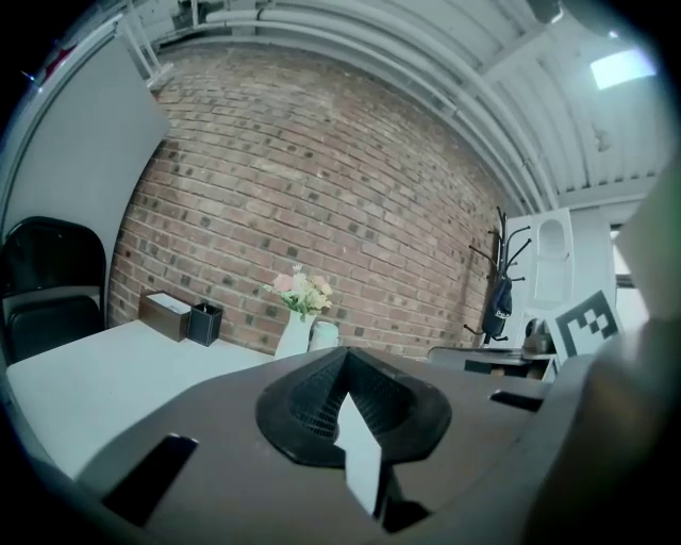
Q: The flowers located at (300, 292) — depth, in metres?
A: 0.374
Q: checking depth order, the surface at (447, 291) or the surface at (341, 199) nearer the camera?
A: surface at (341, 199)
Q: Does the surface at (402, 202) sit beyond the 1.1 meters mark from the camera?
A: no
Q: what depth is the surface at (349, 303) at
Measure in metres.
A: 0.648
